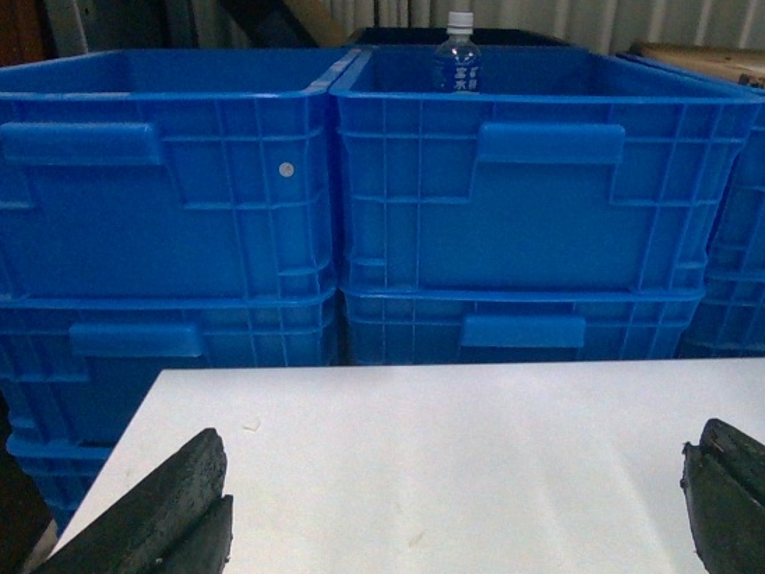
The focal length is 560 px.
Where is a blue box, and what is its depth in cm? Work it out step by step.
Location: (429, 327)
Endpoints: (349, 326), (684, 326)
Size in the image = 684 - 349 = 335 px
Physical size: about 29.9 cm
Depth = focal length * physical size / size in the image = 560 * 29.9 / 335 = 50.0 cm
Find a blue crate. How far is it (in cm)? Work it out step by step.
Location: (574, 176)
Endpoints: (345, 169), (729, 169)
Size in the image = 729 - 345 = 384 px
Physical size: about 29.8 cm
Depth = focal length * physical size / size in the image = 560 * 29.8 / 384 = 43.5 cm
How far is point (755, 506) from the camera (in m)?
0.084
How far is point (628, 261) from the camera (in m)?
0.469
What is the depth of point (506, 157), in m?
0.405
